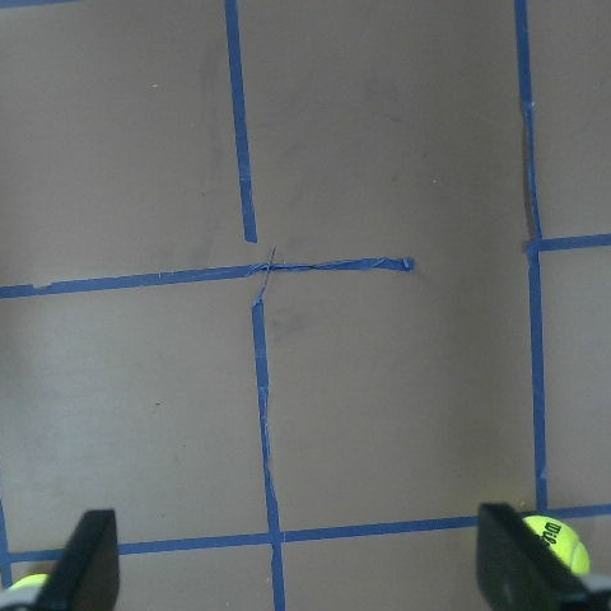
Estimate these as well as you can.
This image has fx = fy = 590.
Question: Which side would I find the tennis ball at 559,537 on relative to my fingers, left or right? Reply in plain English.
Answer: Right.

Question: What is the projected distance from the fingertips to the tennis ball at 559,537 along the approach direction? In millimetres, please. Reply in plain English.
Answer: It's 307 millimetres.

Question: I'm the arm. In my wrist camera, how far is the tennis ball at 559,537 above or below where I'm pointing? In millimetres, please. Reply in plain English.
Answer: You need 163 millimetres down.

